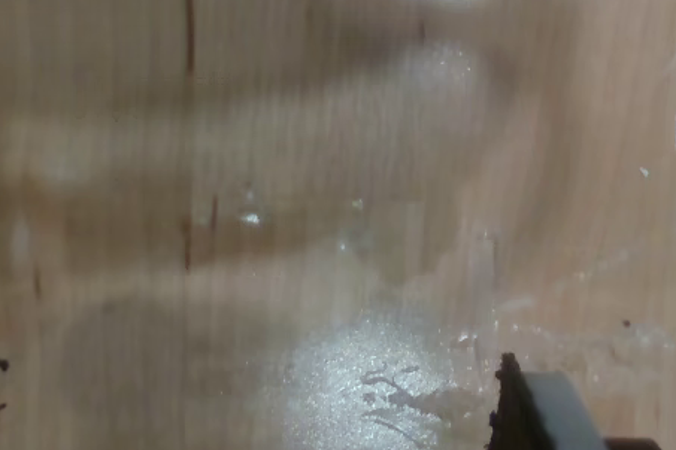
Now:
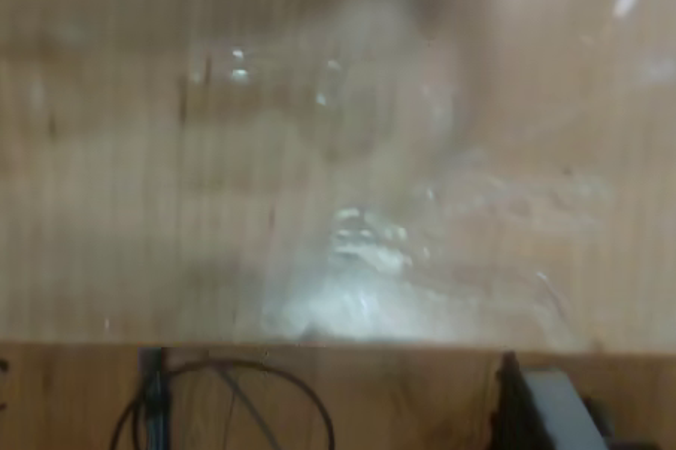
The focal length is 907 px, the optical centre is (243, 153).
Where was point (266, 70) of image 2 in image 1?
[280, 212]
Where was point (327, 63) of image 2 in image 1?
[349, 203]
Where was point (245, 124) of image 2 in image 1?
[257, 271]
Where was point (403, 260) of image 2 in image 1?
[441, 424]
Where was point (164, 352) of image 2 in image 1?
out of view
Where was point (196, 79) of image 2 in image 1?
[201, 222]
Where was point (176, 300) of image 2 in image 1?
out of view
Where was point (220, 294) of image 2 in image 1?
out of view
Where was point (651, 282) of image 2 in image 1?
out of view
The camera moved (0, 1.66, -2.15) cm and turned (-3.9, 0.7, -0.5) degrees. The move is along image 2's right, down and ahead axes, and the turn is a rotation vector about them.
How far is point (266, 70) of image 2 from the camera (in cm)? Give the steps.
In image 1: (280, 212)
Lens distortion: small
Without the rotation = (280, 212) rotated by (3.9, -0.7, 0.5) degrees = (269, 150)
Shift in y = 150 - 70 = 80 px
Pixels from centre = 150 - 153 = -3 px
Depth = (focal length * move down - pixels from centre * move ahead) / shift = (907 * 1.66 - (-3) * (-2.15)) / 80 = (1505.62 - 6.45) / 80 = 1499.17 / 80 = 18.7 cm
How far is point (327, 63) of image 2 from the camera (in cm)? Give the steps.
In image 1: (349, 203)
Lens distortion: small
Without the rotation = (349, 203) rotated by (3.9, -0.7, 0.5) degrees = (337, 142)
Shift in y = 142 - 63 = 79 px
Pixels from centre = 142 - 153 = -11 px
Depth = (focal length * move down - pixels from centre * move ahead) / shift = (907 * 1.66 - (-11) * (-2.15)) / 79 = (1505.62 - 23.65) / 79 = 1481.97 / 79 = 18.8 cm
